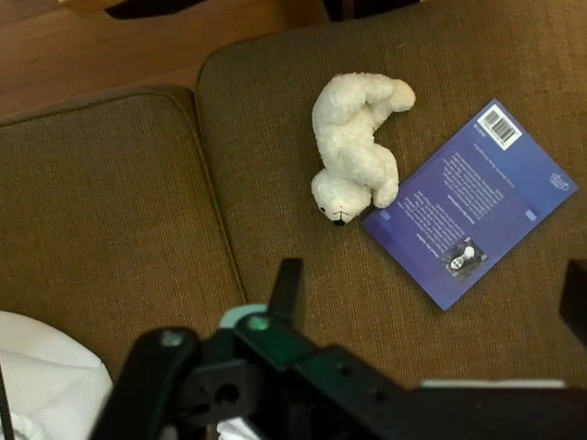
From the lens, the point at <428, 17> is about 0.61 m away.
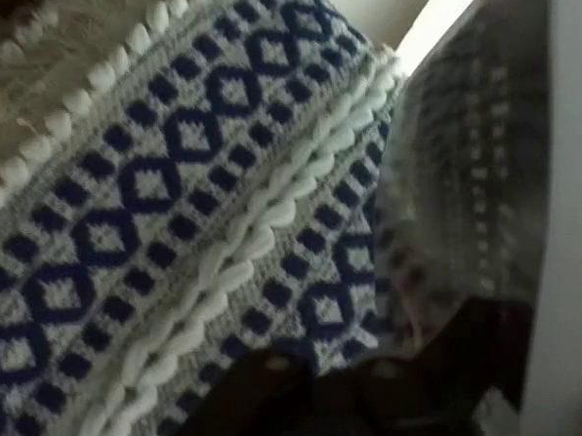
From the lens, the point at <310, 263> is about 0.48 m away.
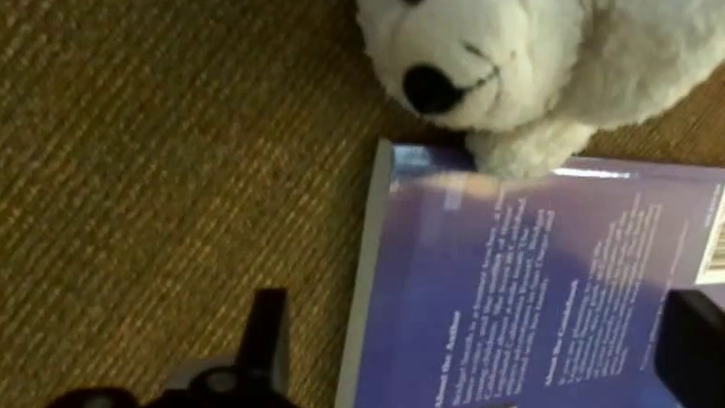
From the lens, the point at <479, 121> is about 0.19 m away.
